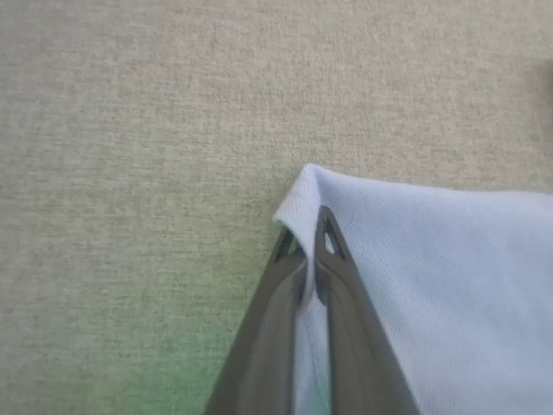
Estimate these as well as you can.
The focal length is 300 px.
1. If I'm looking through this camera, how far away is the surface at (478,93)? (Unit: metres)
0.120 metres
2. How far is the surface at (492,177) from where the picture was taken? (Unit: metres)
0.112 metres
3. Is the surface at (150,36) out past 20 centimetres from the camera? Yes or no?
no
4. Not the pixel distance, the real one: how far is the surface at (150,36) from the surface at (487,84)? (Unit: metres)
0.144 metres
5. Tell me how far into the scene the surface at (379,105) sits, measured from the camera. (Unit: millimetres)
116 millimetres
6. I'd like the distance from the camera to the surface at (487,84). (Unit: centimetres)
12.1 centimetres
